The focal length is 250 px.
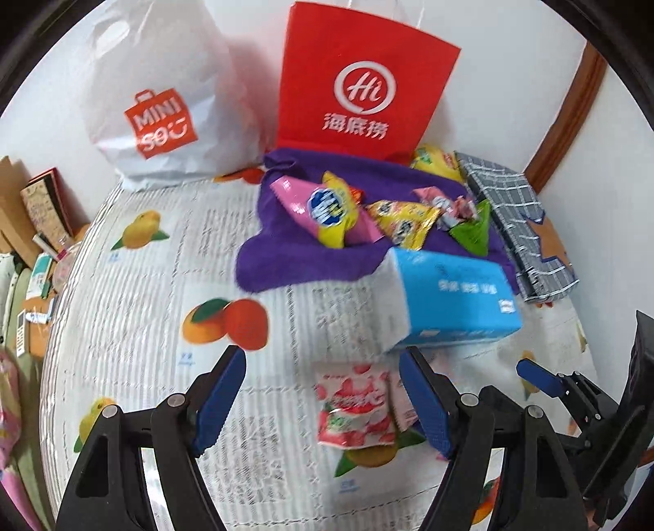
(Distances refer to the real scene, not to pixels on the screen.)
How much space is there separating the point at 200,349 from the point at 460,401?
202mm

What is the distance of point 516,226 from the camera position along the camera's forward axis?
37.9 cm

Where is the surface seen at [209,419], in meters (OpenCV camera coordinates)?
(-0.038, 0.045, 0.069)

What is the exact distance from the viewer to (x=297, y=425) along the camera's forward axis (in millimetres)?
180

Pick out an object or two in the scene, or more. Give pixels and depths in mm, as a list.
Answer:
- purple cloth [278, 262]: 232 mm
- red-and-white strawberry packet [354, 409]: 176 mm
- white plastic bag [160, 102]: 193 mm
- red paper bag [360, 82]: 256 mm
- blue tissue pack [450, 302]: 201 mm
- grey checked bag [523, 229]: 388 mm

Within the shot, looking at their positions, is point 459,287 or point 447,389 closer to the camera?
point 447,389

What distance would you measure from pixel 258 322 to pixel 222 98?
10.57 inches

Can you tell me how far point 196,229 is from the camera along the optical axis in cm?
27.0

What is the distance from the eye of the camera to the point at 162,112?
20.7 cm

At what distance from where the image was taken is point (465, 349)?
0.243 meters

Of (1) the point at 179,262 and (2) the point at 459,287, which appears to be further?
(1) the point at 179,262

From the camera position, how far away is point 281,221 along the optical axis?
0.248 metres

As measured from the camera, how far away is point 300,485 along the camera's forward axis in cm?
14.9

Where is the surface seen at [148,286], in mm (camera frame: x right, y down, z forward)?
(-184, 3, 219)

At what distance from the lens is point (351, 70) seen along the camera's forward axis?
0.791 ft

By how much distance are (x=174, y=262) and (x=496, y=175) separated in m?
0.623

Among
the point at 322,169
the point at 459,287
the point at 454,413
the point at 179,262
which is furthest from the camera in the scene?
the point at 322,169

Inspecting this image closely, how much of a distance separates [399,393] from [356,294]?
0.111 metres
